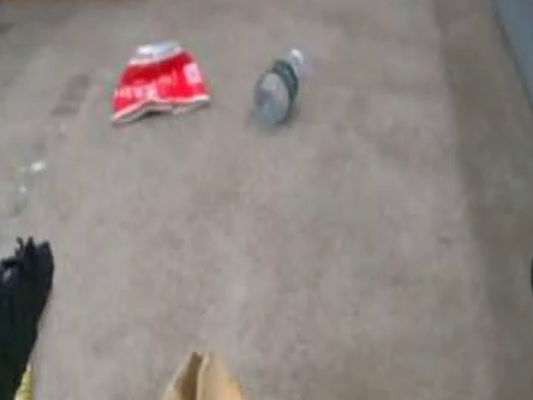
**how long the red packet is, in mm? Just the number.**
147

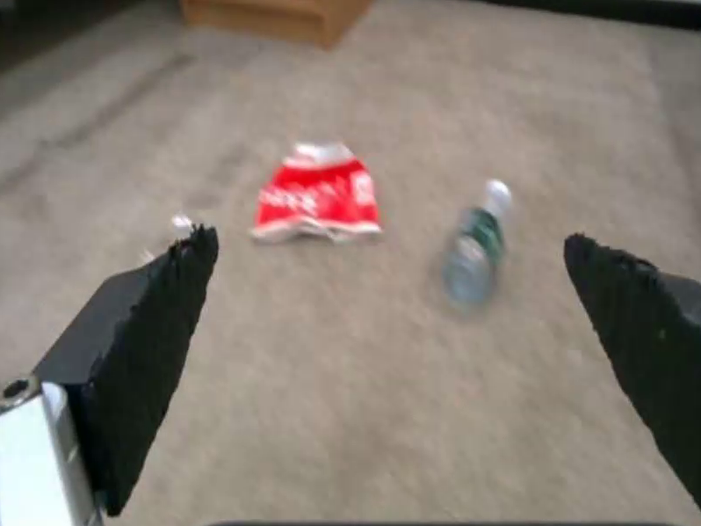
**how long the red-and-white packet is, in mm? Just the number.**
151

